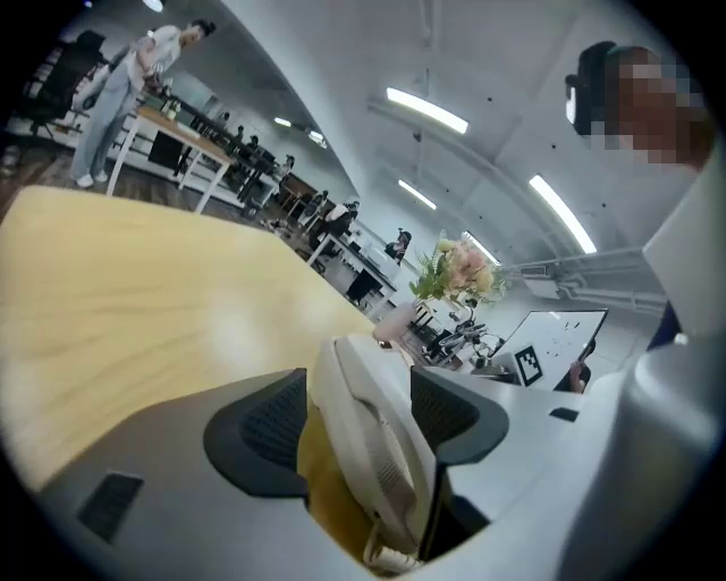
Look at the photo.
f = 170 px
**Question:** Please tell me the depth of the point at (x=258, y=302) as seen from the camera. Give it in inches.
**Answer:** 9.4 in

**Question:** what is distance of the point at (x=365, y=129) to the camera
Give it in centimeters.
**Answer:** 343.6 cm

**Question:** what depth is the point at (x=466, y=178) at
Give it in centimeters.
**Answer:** 310.1 cm

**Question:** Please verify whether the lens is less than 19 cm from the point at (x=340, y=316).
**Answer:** no

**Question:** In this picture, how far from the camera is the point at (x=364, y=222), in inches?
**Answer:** 224.8 in

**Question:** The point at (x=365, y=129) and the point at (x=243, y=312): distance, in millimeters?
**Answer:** 5197 mm

